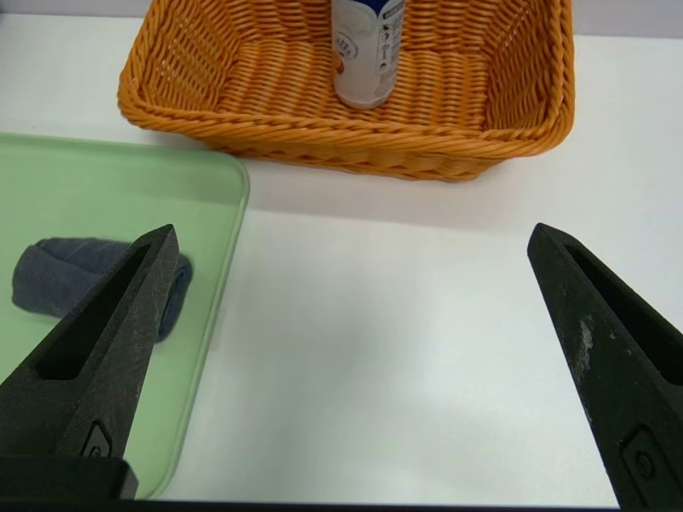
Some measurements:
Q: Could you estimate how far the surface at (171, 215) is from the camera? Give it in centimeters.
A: 36.4 centimeters.
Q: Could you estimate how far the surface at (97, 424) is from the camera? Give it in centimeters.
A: 7.2 centimeters.
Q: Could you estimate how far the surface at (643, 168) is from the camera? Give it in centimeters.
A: 37.2 centimeters.
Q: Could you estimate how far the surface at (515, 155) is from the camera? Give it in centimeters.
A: 28.3 centimeters.
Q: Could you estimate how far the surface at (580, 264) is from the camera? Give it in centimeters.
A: 10.6 centimeters.
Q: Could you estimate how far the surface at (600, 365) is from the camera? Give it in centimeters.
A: 9.1 centimeters.
